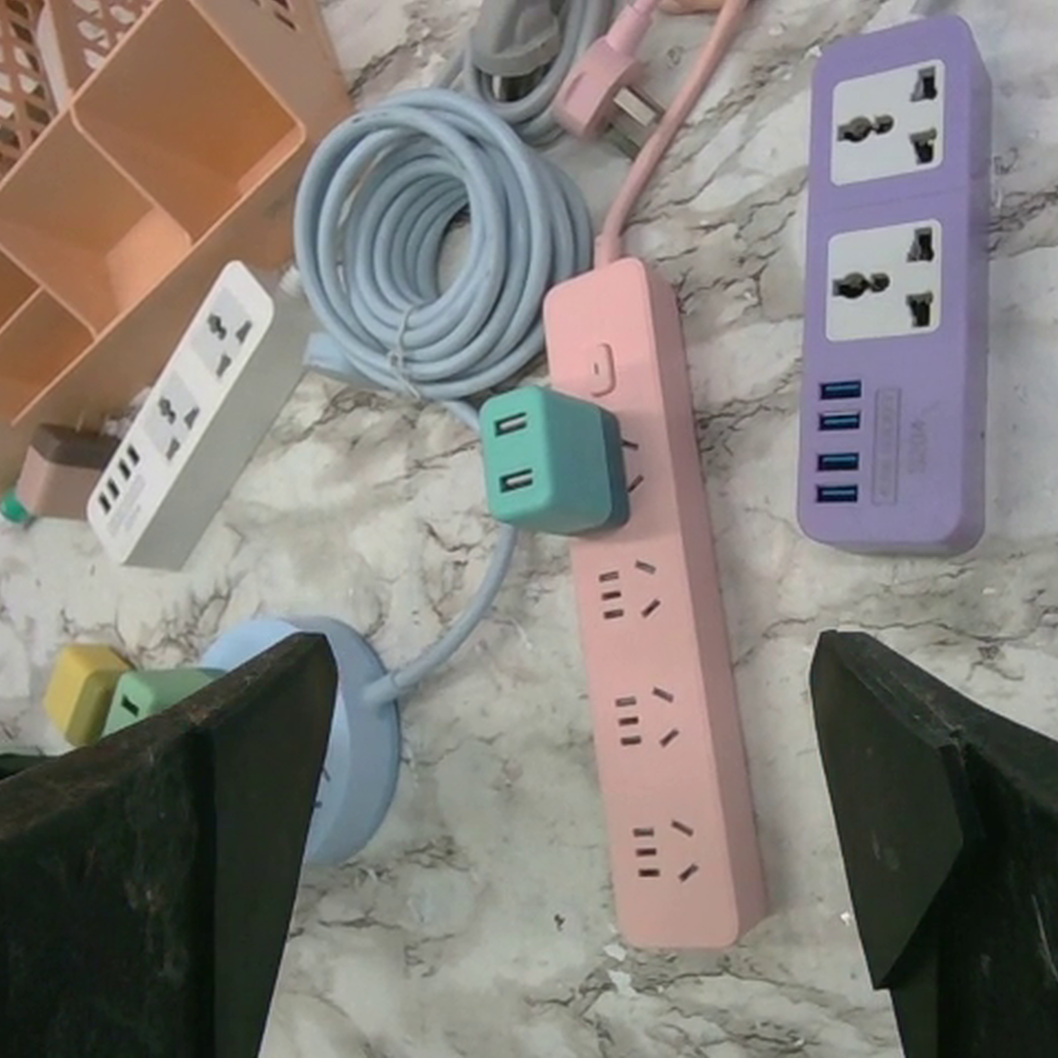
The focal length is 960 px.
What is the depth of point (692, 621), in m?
0.306
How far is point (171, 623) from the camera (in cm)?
48.7
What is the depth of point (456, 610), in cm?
39.2
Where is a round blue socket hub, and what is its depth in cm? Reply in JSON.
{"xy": [367, 736], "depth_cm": 37.5}
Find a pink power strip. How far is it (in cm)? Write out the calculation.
Location: (654, 637)
Edge pixels: (600, 267), (697, 947)
Span in the image = sqrt((697 - 600)^2 + (947 - 267)^2) = 687 px
Physical span: about 22.8 cm
Depth = focal length * physical span / span in the image = 960 * 22.8 / 687 = 31.9 cm
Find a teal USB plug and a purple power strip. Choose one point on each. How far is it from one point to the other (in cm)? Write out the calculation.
Teal USB plug: at (551, 434), depth: about 28.9 cm
Purple power strip: at (895, 367), depth: about 27.8 cm
Offset in the image plane: about 10.2 cm
Depth offset = 28.9 - 27.8 = 1.1 cm
Total distance = sqrt(offset in the image plane^2 + depth offset^2) = sqrt(10.2^2 + 1.1^2) = 10.3 cm
